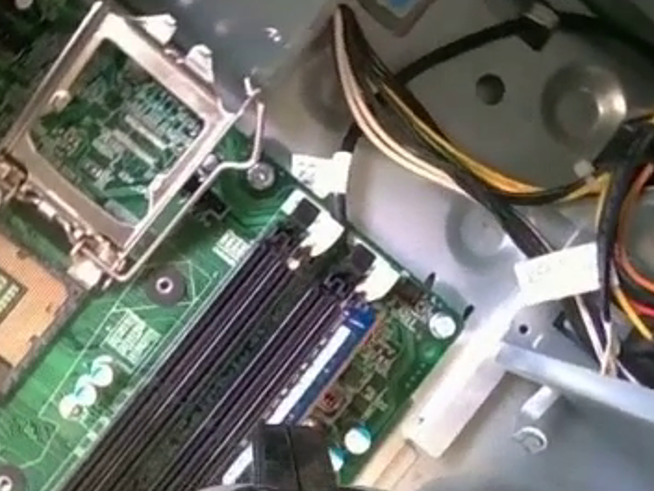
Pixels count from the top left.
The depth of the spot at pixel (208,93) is 19.1cm.
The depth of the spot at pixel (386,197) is 23.7cm.
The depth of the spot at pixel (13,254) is 20.2cm.
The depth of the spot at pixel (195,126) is 21.5cm.
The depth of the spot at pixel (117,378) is 21.1cm.
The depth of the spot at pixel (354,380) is 22.6cm.
